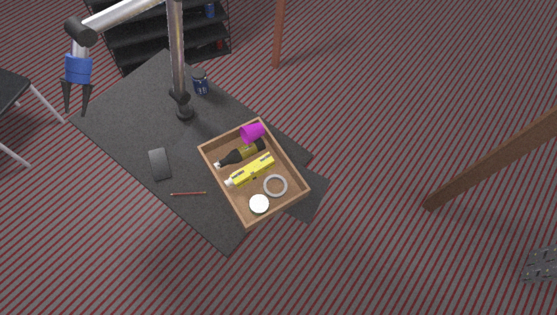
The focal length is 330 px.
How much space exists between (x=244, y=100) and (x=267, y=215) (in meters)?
1.552

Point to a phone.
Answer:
[159, 164]

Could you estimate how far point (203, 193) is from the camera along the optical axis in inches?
53.52

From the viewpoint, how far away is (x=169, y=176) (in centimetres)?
138.0

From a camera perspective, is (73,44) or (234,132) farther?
(234,132)

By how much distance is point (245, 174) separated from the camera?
1.255 meters

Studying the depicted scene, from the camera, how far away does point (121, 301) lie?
1.948 m

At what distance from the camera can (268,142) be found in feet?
4.854

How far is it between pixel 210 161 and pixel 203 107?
0.931 ft

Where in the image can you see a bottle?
(242, 153)

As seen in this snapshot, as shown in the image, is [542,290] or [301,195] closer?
[301,195]

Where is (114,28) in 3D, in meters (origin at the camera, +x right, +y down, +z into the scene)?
(-1.171, -0.922, 2.382)

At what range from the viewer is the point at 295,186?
1.408 metres

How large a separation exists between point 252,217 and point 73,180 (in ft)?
5.157

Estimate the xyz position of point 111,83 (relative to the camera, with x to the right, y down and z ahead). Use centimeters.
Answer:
(-131.6, -58.7, 262.3)

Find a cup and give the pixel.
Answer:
(251, 132)

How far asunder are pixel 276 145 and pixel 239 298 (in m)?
1.102

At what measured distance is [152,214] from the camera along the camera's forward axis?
7.183ft

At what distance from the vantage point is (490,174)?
1750mm

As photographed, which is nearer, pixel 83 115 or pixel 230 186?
pixel 83 115
